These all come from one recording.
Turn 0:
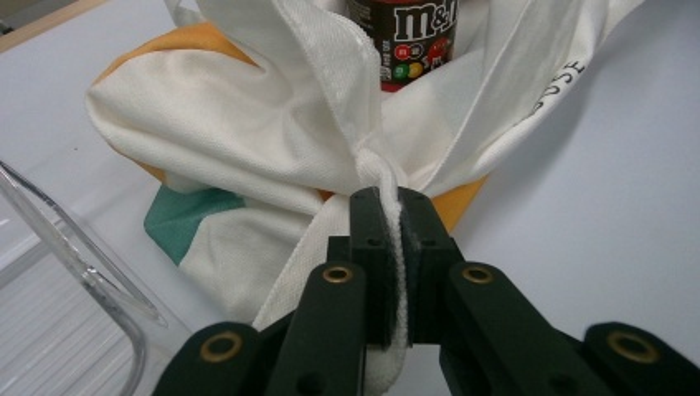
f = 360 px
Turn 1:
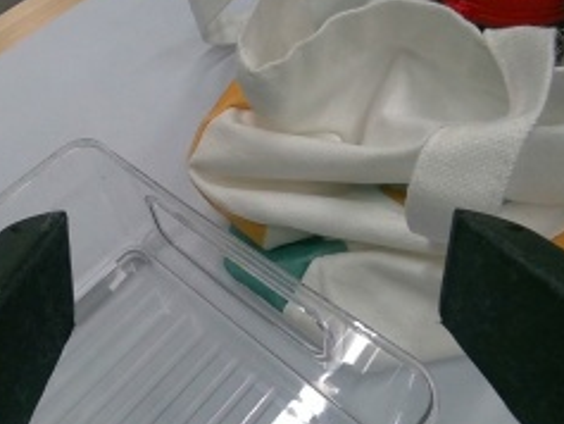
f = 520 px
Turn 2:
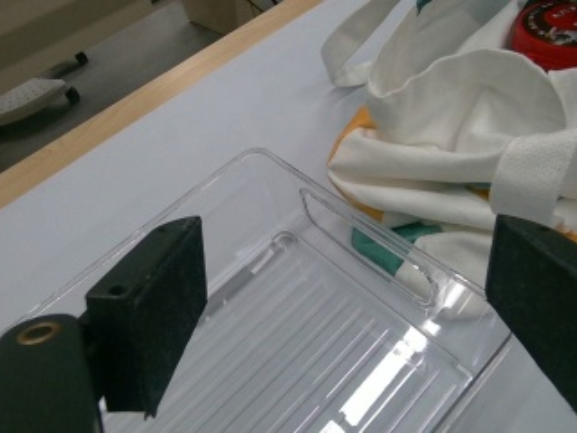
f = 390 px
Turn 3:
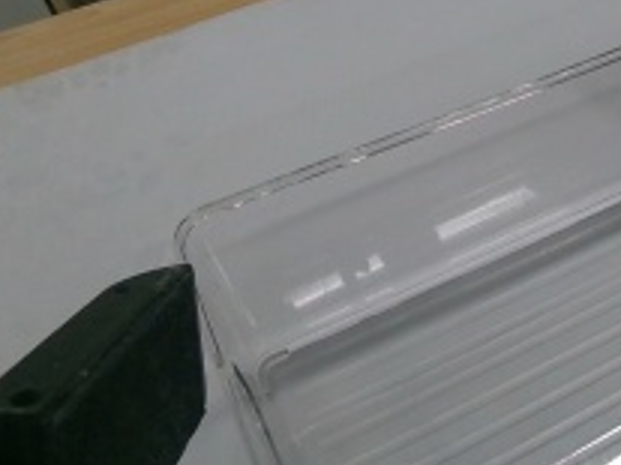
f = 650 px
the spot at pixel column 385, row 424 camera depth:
0.21m
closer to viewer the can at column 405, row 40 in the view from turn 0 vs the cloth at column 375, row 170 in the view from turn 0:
the cloth
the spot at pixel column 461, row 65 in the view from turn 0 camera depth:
0.20m
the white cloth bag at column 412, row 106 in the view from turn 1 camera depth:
0.21m
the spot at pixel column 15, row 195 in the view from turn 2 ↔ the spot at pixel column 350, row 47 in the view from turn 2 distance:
0.35m
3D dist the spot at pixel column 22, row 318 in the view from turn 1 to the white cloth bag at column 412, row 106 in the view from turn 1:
0.17m
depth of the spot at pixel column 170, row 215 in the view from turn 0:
0.17m
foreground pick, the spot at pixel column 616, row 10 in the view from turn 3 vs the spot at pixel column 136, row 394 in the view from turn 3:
the spot at pixel column 136, row 394 in the view from turn 3
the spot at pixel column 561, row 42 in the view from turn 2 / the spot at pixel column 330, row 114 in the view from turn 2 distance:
0.17m
